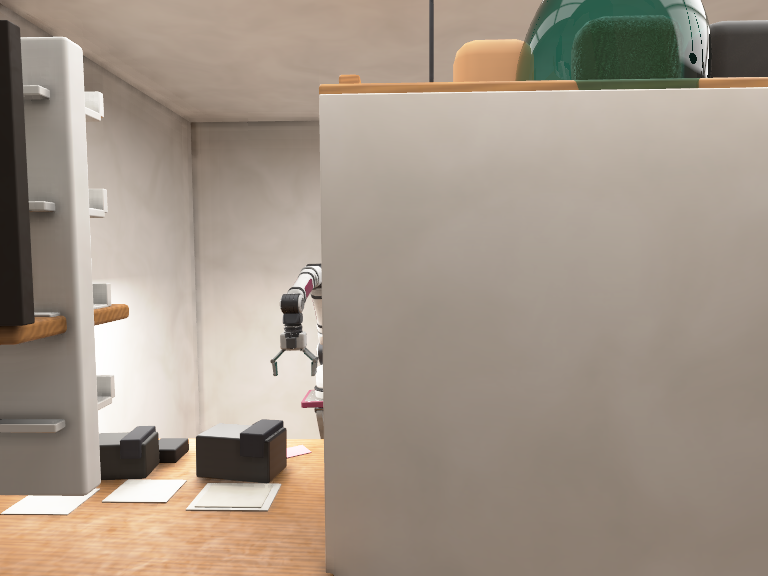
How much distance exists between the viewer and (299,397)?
426.7 centimetres

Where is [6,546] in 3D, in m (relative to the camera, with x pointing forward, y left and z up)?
(1.221, 0.884, -0.605)

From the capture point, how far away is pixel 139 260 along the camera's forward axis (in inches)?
130.98

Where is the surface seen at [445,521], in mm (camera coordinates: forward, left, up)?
(1097, -129, -491)

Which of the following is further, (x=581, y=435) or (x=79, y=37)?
(x=79, y=37)

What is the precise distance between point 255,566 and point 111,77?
9.569 feet

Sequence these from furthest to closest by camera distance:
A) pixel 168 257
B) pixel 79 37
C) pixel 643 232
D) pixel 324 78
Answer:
pixel 168 257 → pixel 324 78 → pixel 79 37 → pixel 643 232

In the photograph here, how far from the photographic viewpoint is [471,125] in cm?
104.1

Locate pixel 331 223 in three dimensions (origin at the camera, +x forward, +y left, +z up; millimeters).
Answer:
(1063, 107, 131)

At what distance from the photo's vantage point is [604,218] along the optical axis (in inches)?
41.16

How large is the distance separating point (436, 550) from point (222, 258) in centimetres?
350.7

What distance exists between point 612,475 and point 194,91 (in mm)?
3293

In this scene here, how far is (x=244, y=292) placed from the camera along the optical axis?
13.859 ft

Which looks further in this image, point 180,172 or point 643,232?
point 180,172

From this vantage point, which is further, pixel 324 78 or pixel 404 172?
pixel 324 78

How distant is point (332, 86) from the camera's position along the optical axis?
110.4cm

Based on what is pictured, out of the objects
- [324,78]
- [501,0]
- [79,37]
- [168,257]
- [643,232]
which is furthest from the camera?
[168,257]

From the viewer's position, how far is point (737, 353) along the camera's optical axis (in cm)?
105.5

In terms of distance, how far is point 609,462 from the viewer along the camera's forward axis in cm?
107.8

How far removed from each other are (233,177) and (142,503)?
315.5cm

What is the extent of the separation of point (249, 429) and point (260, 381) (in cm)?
278.7

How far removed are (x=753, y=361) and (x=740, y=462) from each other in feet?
0.690

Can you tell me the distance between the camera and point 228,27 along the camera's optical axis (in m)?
2.420
